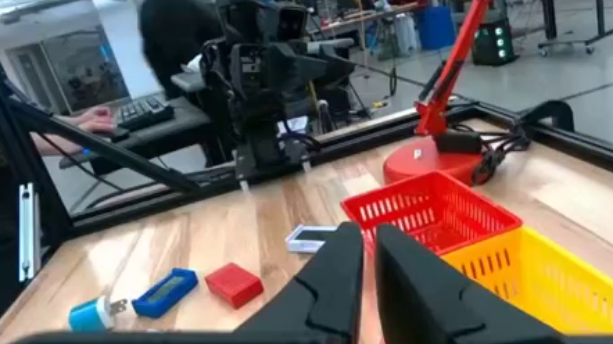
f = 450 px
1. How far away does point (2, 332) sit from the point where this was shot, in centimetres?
about 52.2 centimetres
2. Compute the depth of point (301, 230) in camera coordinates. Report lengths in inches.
about 21.0 inches
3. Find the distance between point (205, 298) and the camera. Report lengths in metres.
about 0.472 metres
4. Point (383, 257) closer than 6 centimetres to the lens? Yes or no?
no
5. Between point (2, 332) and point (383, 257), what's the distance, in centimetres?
about 58.4 centimetres
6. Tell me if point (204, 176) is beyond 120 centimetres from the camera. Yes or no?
no
